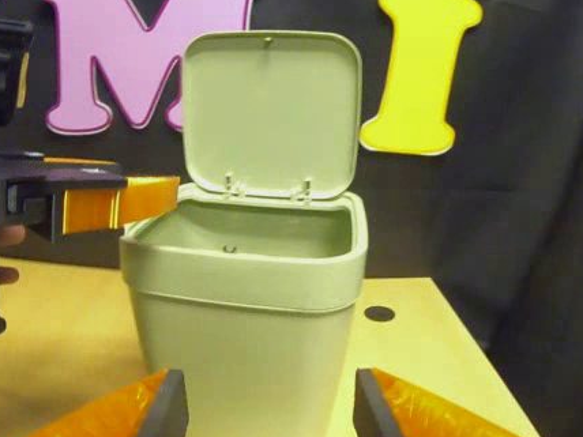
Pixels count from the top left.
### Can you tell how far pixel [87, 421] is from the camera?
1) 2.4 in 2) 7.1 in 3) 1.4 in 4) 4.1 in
4) 4.1 in

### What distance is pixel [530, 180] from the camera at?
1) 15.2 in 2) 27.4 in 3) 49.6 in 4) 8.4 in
2) 27.4 in

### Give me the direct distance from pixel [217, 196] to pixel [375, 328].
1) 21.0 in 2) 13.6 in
2) 13.6 in

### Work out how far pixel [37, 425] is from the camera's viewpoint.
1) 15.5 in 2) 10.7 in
1) 15.5 in

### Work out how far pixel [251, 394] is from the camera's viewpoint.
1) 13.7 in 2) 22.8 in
1) 13.7 in

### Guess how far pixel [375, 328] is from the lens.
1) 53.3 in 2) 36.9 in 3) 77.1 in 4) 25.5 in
4) 25.5 in

